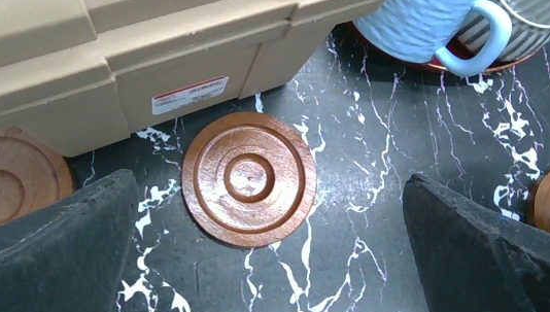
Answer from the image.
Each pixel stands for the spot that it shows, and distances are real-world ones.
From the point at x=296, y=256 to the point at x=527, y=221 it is 223 mm.
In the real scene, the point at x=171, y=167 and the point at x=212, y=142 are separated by 38 mm, point to point.
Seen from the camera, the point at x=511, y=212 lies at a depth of 410 mm.
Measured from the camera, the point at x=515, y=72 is 448 mm away.
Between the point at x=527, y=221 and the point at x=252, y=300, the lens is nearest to the point at x=252, y=300.
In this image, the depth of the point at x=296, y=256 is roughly 363 mm.
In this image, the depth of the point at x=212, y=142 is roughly 359 mm.
